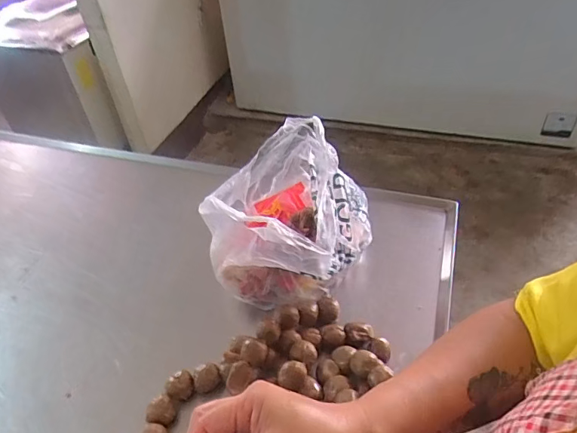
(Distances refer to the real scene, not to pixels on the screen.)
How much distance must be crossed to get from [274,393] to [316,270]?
235 mm

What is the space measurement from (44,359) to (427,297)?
0.565 m

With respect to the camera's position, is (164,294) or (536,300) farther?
(164,294)

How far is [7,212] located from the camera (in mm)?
859

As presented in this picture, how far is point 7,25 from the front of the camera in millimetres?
2068

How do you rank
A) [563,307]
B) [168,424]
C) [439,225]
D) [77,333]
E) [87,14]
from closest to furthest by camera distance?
[563,307]
[168,424]
[77,333]
[439,225]
[87,14]

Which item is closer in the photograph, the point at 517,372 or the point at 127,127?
the point at 517,372

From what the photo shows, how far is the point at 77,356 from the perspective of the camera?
620 mm

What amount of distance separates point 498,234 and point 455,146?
68.5 cm

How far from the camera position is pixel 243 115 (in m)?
2.615

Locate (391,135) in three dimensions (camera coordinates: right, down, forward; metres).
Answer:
(0.565, -0.446, 2.342)

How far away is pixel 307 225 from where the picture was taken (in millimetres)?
644

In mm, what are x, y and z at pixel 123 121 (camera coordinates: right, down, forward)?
(-803, -460, 2070)

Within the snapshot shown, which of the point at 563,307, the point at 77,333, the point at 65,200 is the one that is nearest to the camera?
the point at 563,307

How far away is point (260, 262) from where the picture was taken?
533 millimetres

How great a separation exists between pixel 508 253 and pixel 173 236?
1.448 metres

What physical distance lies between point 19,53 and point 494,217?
7.141ft

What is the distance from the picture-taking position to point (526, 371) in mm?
335

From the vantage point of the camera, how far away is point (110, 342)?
0.640 metres

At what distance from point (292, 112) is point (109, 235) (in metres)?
1.863

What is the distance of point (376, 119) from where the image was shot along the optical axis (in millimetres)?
2345

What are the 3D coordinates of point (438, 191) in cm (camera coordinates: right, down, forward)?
(73.0, -12.3, 206.7)

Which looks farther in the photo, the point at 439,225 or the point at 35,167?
the point at 35,167
